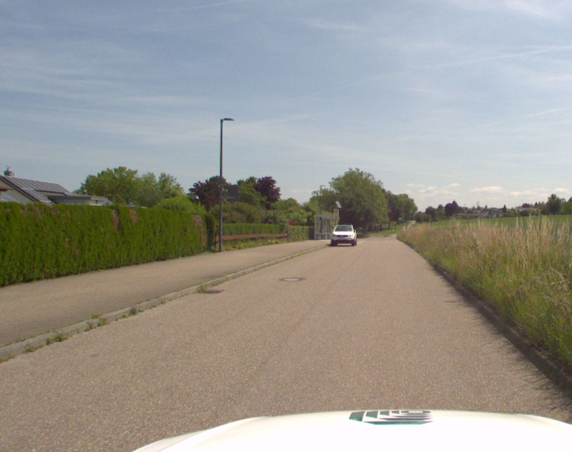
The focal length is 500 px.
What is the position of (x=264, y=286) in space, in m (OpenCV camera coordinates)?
(-0.41, 1.50, 12.83)

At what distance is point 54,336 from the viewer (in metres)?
7.32

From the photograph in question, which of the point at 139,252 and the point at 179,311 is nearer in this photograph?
the point at 179,311

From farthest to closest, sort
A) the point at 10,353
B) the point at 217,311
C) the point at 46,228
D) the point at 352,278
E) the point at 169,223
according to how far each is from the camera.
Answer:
the point at 169,223 → the point at 352,278 → the point at 46,228 → the point at 217,311 → the point at 10,353

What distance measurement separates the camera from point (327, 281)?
1334cm

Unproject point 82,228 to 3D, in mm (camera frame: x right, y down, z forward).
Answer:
(-5129, 58, 14450)

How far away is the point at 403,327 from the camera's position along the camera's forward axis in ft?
23.6

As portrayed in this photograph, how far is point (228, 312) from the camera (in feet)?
30.3

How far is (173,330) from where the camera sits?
779 cm

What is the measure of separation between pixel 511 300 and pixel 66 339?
6096mm

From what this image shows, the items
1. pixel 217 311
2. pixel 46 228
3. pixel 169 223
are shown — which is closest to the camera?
pixel 217 311

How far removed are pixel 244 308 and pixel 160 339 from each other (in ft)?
8.31

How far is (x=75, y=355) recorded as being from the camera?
6.66m

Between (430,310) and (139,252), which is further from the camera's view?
(139,252)

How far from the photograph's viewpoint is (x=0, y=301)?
32.6ft

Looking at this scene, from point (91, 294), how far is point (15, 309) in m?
1.79

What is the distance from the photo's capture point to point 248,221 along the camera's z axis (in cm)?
3404

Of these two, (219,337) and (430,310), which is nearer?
(219,337)

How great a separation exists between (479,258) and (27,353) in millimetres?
7652

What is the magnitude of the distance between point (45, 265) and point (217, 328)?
672 centimetres

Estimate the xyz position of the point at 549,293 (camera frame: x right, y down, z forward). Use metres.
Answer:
(3.15, 0.79, 5.45)

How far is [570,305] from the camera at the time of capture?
4.73 m

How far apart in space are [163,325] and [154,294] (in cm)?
273
